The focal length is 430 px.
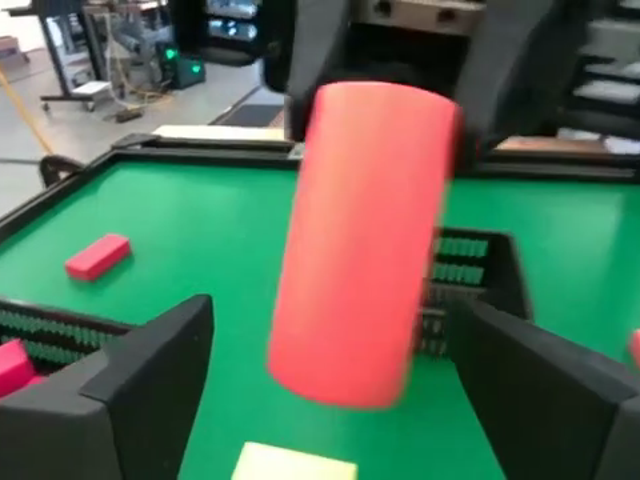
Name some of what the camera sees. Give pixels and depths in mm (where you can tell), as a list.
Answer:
- red bar [98,255]: 422 mm
- salmon-red round block [364,242]: 90 mm
- black mesh tray [31,327]
- pale yellow block [291,463]

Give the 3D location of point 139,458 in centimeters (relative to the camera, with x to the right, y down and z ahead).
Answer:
(-2.9, 3.5, 6.7)

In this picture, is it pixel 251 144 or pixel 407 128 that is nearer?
pixel 407 128

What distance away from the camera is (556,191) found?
54.8 centimetres

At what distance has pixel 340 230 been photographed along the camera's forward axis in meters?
0.090

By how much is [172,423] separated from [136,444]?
0.015 meters

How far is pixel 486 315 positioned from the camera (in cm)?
9.3

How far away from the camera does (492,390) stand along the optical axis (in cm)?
8.7

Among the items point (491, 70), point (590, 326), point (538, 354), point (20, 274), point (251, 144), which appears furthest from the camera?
point (251, 144)

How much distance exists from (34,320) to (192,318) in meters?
0.281

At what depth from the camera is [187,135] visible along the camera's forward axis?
0.741 metres

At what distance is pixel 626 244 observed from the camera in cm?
44.8

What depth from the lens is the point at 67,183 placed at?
575 millimetres

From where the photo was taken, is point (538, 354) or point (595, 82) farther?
point (595, 82)

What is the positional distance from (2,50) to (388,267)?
6458mm

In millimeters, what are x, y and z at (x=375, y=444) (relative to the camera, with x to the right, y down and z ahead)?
(34, 129, 273)

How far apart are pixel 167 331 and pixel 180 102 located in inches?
174.59

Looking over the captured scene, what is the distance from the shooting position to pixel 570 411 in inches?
2.65
